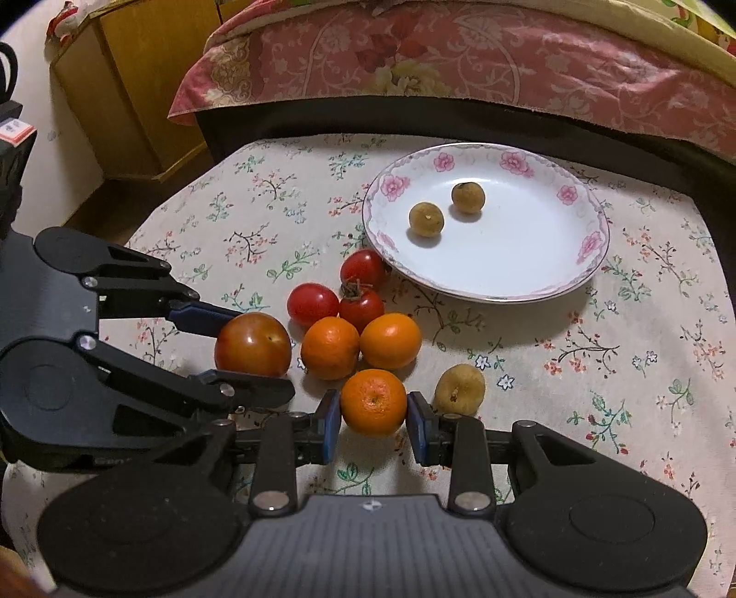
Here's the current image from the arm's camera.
Of the two, the spot at [550, 54] and the brown fruit at [458, 389], the farther is the spot at [550, 54].
Seen from the camera, the small orange at [374, 401] lies at a depth of 5.2 inches.
The spot at [215, 406] is at a depth of 4.5 inches.
